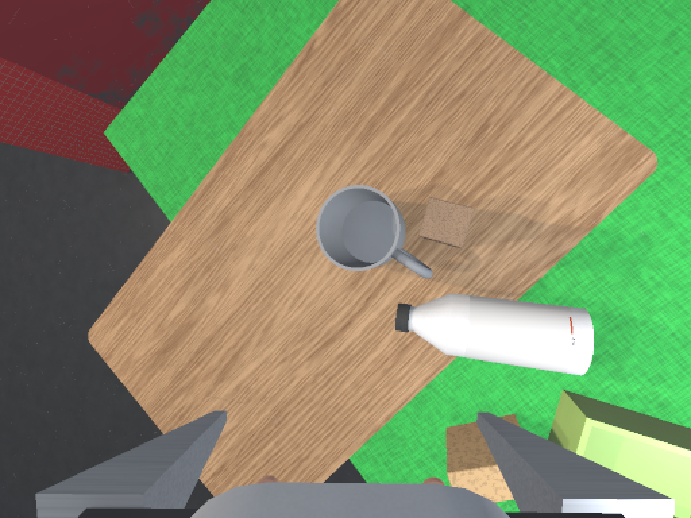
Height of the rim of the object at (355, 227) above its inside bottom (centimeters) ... 7.6
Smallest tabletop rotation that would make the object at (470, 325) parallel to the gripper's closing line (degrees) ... 5
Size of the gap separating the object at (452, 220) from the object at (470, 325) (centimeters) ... 4.7
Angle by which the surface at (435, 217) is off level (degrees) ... 0
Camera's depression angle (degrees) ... 75
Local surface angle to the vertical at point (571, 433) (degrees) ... 0
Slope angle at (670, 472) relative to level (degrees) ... 0
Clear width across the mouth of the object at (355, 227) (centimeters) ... 7.6
